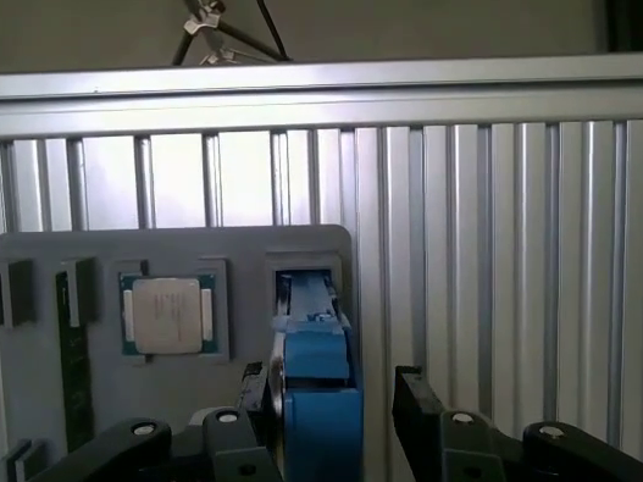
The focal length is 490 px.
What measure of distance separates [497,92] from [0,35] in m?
1.15

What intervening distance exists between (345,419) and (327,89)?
0.665ft

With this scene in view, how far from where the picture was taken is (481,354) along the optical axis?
0.29 m

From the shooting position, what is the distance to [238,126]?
0.910 ft

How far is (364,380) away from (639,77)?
240 millimetres

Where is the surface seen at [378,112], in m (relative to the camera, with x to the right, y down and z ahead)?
(0.033, -0.074, 0.282)

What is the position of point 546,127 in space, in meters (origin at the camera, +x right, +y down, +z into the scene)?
(0.133, -0.067, 0.292)

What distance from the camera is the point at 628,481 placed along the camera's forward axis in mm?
84

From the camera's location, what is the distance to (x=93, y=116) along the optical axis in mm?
271

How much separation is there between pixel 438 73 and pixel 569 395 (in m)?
0.21

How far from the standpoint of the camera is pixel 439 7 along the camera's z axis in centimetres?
103.5

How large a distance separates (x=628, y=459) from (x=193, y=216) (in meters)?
0.23

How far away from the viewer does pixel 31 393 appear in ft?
0.89

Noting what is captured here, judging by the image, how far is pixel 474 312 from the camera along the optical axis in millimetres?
292

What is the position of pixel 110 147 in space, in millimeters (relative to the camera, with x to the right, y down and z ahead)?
(-123, -55, 273)

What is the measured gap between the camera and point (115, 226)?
10.82 inches

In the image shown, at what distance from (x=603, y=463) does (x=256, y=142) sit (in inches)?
9.08

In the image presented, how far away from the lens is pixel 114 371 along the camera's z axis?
273 millimetres

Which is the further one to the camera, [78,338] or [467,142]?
[467,142]
